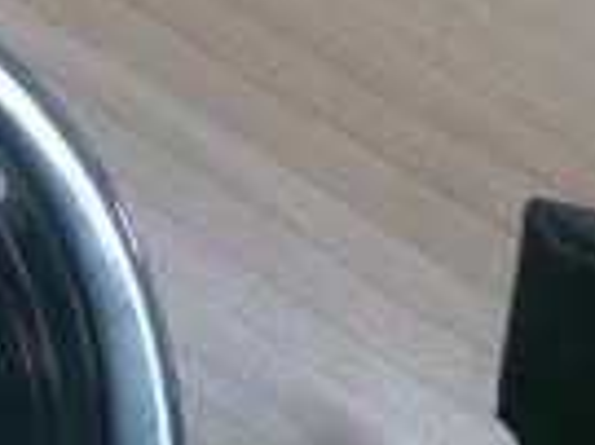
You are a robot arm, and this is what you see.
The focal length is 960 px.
Which is closer: the spot at (372, 284), the spot at (103, 275)?
the spot at (103, 275)

What distance is the spot at (513, 24) from the camera at?
177 millimeters

Estimate the distance between the camera and the spot at (279, 403).
142 millimeters

In three-dimensional space, how far apart are the spot at (103, 275) and the spot at (279, 403)?
47 millimeters

I'm checking: the spot at (191, 90) further than 300 millimeters from the camera?
no

Please give distance of the spot at (390, 288) from the spot at (152, 6).
64 millimeters

Please report the distance between the lens and the spot at (390, 288).
153 millimeters

